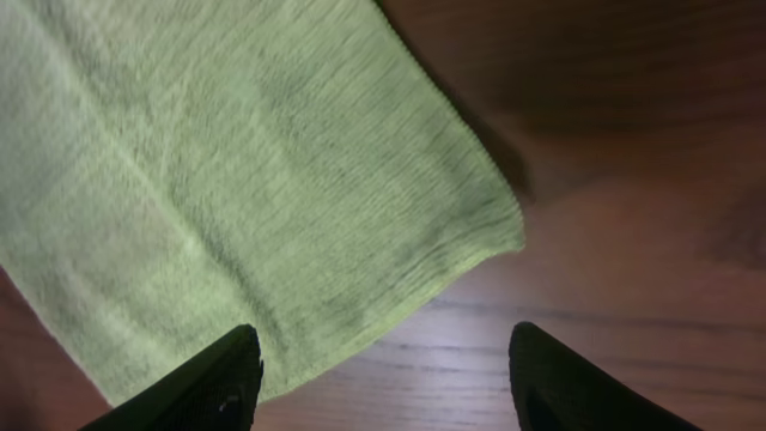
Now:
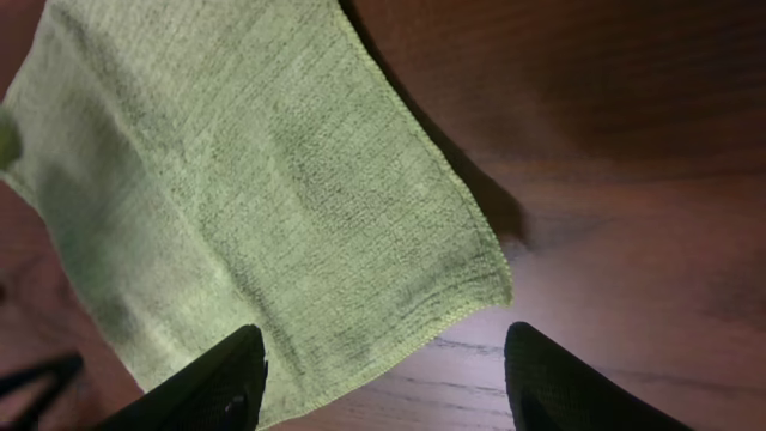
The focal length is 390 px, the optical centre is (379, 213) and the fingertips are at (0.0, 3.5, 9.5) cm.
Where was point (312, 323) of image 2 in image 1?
[298, 293]
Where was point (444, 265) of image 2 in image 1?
[450, 216]
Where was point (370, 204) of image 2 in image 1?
[366, 158]
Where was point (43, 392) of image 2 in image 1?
out of view
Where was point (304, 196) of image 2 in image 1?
[293, 152]
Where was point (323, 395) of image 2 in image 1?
[310, 368]
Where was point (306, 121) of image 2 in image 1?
[297, 69]
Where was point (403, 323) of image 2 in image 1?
[405, 281]
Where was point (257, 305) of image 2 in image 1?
[234, 276]
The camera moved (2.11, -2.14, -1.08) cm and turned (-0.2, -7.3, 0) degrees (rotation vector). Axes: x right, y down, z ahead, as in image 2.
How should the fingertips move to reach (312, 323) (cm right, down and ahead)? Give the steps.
In image 1: (298, 293)
Lens distortion: small
With the camera's turn undone = (298, 293) rotated by (0.2, 7.3, 0) degrees = (349, 290)
Parallax in x = 349 - 312 = 37 px
Pixels from centre = 349 - 379 = -30 px
Depth = (focal length × move right - pixels from centre × move ahead) / parallax = (390 × 2.11 - (-30) × (-1.08)) / 37 = (822.9 - 32.4) / 37 = 790.5 / 37 = 21.4 cm
Right of the camera = (x - centre x) × depth / focal length = (312 - 379) × 21.4 / 390 = -3.7 cm
Down from the camera = (y - centre y) × depth / focal length = (323 - 213) × 21.4 / 390 = 6.0 cm
Offset = (right, down, depth) - fingertips = (-3.7, 6.0, 21.4) - (0.0, 3.5, 9.5) = (-3.7, 2.5, 11.9) cm
Between the fingers? no
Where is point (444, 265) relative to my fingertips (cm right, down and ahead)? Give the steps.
In image 1: (450, 216)
Lens distortion: small
With the camera's turn undone = (450, 216) rotated by (0.2, 7.3, 0) degrees = (503, 215)
Parallax in x = 503 - 444 = 59 px
Pixels from centre = 503 - 379 = 124 px
Depth = (focal length × move right - pixels from centre × move ahead) / parallax = (390 × 2.11 - 124 × (-1.08)) / 59 = (822.9 - (-133.92)) / 59 = 956.82 / 59 = 16.2 cm
Right of the camera = (x - centre x) × depth / focal length = (444 - 379) × 16.2 / 390 = 2.7 cm
Down from the camera = (y - centre y) × depth / focal length = (265 - 213) × 16.2 / 390 = 2.2 cm
Offset = (right, down, depth) - fingertips = (2.7, 2.2, 16.2) - (0.0, 3.5, 9.5) = (2.7, -1.3, 6.7) cm
Between the fingers? no
